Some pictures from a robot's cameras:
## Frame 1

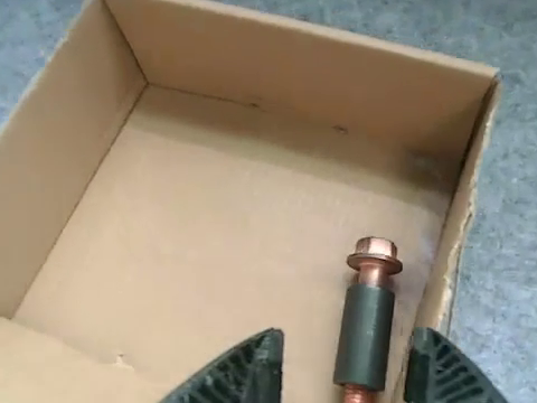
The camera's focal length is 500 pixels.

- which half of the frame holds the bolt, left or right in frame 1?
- Right
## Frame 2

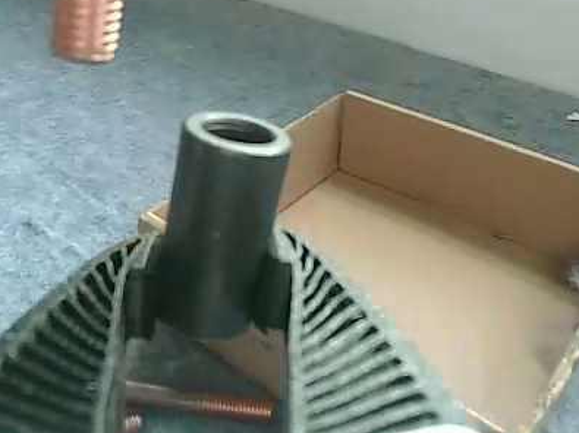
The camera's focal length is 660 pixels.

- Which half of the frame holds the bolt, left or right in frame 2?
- Left
